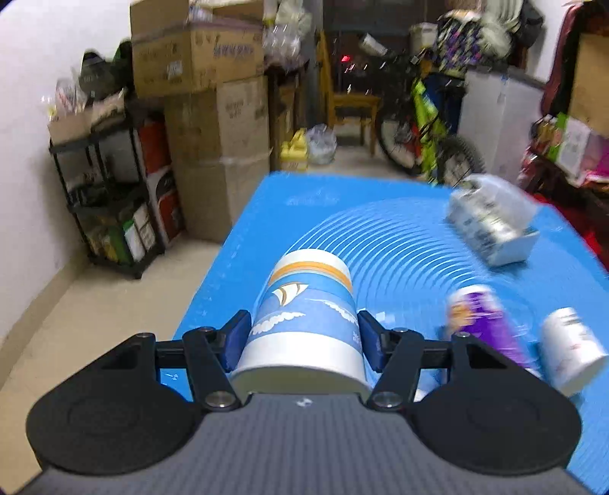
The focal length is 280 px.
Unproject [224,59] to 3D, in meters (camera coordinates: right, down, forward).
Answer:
(-0.251, -0.594, 0.719)

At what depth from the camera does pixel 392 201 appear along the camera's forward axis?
454mm

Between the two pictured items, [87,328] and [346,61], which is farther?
[346,61]

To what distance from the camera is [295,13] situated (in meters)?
1.280

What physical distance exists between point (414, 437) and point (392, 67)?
1524 millimetres

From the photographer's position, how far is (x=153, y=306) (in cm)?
83.1

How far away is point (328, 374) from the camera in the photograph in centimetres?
8.5

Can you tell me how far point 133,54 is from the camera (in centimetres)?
61.3

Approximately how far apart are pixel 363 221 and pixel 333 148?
1406mm

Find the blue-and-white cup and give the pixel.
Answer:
[305,324]

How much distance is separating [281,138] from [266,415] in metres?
1.534

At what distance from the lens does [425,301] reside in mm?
281

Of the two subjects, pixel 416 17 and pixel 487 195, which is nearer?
pixel 487 195

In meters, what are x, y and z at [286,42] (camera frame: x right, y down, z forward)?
(-0.086, -0.973, 1.079)

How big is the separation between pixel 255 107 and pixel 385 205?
78.2cm

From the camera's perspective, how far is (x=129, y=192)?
82.2 centimetres

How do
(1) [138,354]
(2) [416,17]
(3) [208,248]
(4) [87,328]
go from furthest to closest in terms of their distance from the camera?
(2) [416,17], (3) [208,248], (4) [87,328], (1) [138,354]

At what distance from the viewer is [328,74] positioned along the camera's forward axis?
5.329ft
